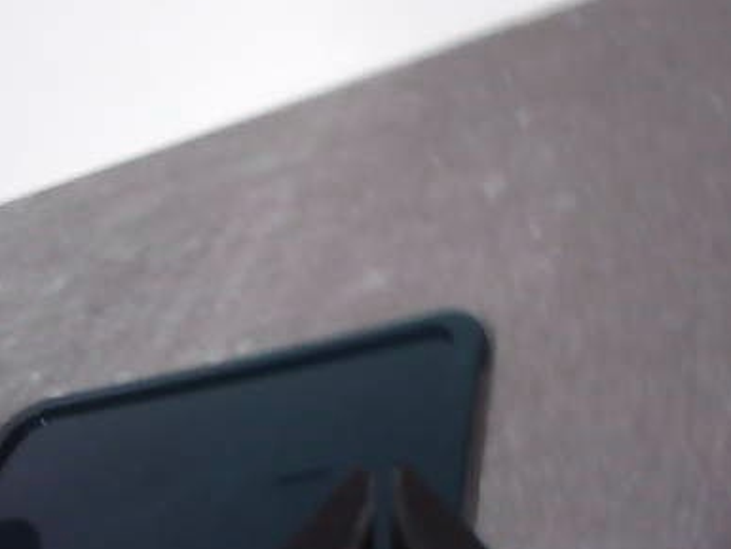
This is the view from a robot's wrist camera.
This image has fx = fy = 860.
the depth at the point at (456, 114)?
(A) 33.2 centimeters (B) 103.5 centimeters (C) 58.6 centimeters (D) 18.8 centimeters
(C)
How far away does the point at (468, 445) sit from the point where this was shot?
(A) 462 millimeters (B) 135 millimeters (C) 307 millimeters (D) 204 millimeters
(C)
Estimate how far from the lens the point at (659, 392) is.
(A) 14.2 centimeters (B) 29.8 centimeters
(B)
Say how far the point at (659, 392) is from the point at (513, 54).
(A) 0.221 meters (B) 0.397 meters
(B)
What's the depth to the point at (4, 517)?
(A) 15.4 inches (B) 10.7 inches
(A)
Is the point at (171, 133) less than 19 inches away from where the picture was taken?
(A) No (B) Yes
(A)
